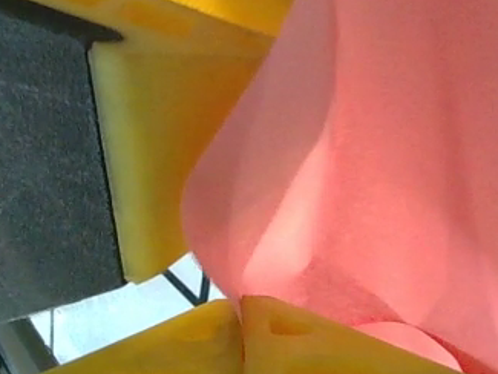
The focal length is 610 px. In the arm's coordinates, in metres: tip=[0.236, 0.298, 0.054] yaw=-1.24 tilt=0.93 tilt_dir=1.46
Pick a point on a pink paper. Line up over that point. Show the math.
Pink paper: at (386, 180)
Going straight down, the gripper lands at: (406, 261)
Error right in the picture ≈ -0.005 m
Error up in the picture ≈ 0.016 m
Picture right, in the arm's axes = (cos(yaw), sin(yaw)) = (cos(-1.24), sin(-1.24)) = (0.325, -0.946)
Picture up, in the arm's axes = (-sin(yaw), cos(yaw)) = (0.946, 0.325)
Move = error right · picture right + error up · picture up = -0.005 · (0.325, -0.946) + 0.016 · (0.946, 0.325) = (0.014, 0.010) m
Goal = tip + move = (0.236, 0.298) + (0.014, 0.010) = (0.250, 0.308) m
Length of the move = √(0.014² + 0.010²) = 0.017 m
Lined up before the move (within 0.02 m)? 0.017 < 0.02, so yes
